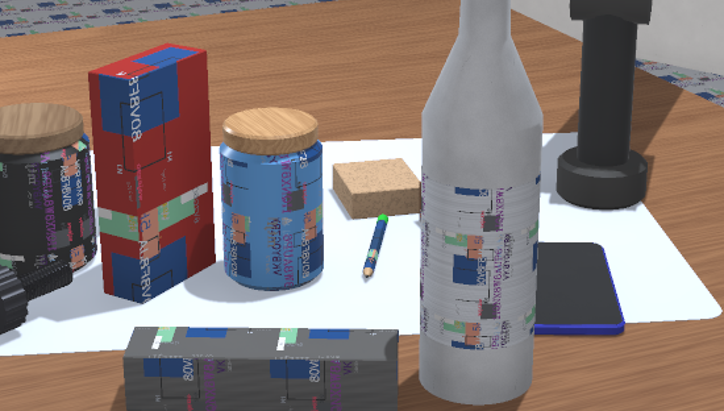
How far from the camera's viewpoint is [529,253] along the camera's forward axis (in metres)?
0.973

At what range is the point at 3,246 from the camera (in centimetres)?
116.7

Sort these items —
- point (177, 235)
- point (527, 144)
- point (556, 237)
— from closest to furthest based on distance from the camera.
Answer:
point (527, 144) < point (177, 235) < point (556, 237)

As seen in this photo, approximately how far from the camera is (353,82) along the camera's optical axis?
1658 millimetres

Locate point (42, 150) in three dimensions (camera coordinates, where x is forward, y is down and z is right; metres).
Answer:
(1.143, -0.040, -0.236)

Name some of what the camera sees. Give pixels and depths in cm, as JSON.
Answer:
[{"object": "bolt", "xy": [9, 294], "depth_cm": 107.4}, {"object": "box", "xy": [262, 370], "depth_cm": 97.7}, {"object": "bottle", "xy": [481, 195], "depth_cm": 94.2}]

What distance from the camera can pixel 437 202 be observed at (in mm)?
958

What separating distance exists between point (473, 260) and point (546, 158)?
0.488 m

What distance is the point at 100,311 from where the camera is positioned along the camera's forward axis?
1128mm

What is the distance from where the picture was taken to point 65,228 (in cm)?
116.9

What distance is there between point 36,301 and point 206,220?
0.141 meters

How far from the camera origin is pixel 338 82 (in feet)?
5.439

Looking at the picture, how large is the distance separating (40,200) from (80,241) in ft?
0.168

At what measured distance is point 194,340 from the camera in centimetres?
99.7

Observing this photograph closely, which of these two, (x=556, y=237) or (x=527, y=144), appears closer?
(x=527, y=144)

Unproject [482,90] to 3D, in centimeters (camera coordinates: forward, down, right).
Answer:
(92.8, -7.0, 7.3)

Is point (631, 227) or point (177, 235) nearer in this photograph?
point (177, 235)

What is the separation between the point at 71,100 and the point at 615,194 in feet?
1.984
